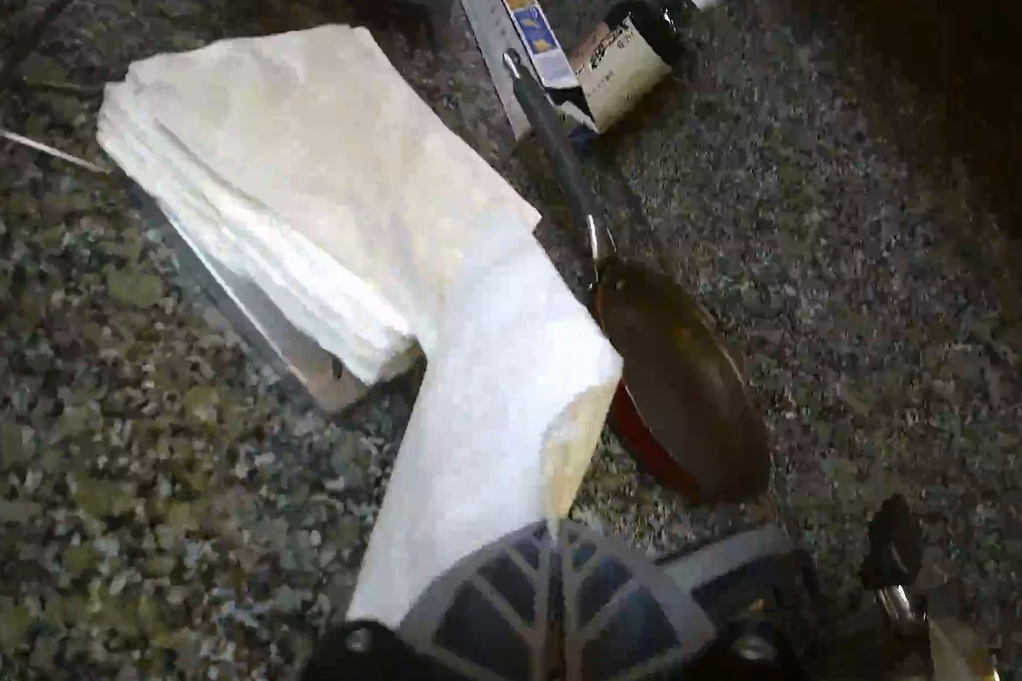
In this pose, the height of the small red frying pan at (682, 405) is 4 centimetres.
